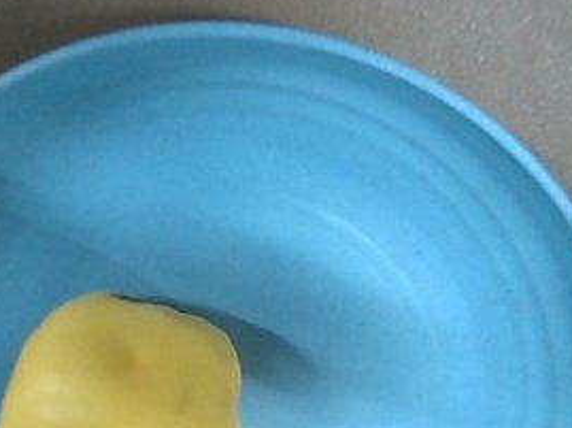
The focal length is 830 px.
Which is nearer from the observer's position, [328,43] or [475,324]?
[328,43]

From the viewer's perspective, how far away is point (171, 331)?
0.599ft

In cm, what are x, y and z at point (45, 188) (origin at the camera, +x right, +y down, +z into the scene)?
(-5.8, -0.6, 19.3)

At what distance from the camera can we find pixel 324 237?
197mm

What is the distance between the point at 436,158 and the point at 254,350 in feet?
0.211

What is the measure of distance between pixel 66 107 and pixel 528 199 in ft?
0.342

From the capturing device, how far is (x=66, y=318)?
0.178 meters

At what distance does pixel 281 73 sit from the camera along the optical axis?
18.1 centimetres

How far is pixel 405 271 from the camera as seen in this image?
0.198 meters

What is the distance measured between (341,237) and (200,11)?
0.062 m

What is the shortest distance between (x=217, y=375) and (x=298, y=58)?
71 mm

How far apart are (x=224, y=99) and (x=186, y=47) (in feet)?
0.049

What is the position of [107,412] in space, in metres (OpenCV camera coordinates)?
(-0.037, 0.041, 0.169)

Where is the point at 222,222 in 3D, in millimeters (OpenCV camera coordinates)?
(-16, 2, 196)

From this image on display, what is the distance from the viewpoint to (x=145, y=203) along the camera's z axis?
195 millimetres

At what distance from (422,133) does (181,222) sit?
0.196 ft

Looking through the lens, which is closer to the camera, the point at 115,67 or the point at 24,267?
the point at 115,67

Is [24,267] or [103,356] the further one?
[24,267]

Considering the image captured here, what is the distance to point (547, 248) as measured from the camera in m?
0.184

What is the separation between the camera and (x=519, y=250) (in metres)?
0.188

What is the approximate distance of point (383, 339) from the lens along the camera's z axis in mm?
202
